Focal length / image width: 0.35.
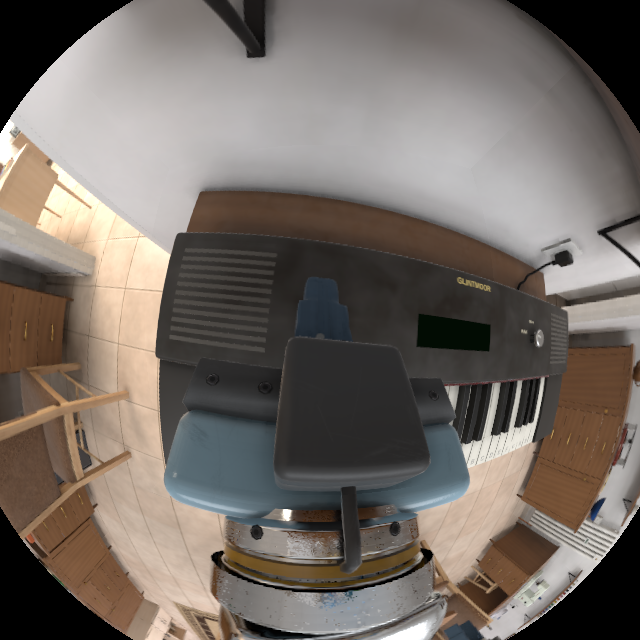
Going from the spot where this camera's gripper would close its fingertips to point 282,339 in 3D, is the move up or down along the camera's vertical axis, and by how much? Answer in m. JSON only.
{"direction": "down", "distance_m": 0.036}

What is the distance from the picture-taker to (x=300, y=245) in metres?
0.210

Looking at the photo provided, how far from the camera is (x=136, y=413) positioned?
2.706 ft

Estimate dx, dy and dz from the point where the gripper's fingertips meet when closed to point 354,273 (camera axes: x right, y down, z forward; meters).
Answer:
(0.034, -0.028, 0.057)

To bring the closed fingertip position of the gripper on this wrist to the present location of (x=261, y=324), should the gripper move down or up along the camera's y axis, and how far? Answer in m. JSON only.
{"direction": "down", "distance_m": 0.022}

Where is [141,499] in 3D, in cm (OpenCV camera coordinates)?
(-113.4, 114.0, 75.1)

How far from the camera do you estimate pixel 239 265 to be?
7.92 inches

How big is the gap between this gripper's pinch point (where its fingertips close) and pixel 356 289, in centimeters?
6.7

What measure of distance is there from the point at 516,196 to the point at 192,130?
1.418ft

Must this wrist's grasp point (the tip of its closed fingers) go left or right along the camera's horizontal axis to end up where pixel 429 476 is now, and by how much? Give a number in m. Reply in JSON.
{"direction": "right", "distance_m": 0.033}

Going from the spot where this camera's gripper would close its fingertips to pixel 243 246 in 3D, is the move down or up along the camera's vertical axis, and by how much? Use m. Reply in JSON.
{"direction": "up", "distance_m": 0.055}

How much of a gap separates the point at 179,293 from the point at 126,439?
52.46 inches

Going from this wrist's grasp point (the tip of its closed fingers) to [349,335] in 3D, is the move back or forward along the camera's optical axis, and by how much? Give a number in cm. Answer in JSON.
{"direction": "back", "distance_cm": 5.0}

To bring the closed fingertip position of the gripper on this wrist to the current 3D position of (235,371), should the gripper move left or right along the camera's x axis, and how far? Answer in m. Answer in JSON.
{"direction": "left", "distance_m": 0.027}

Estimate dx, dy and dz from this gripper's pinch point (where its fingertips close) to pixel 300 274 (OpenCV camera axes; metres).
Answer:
(-0.018, -0.025, 0.050)

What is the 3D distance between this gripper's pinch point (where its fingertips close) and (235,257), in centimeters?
10.2

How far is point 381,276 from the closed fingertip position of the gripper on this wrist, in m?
0.091

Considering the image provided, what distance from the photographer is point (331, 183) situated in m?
0.276

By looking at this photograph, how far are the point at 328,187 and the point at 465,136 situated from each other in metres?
0.202

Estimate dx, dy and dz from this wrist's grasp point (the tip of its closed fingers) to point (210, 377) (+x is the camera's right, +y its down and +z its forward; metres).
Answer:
(-0.035, 0.037, -0.092)
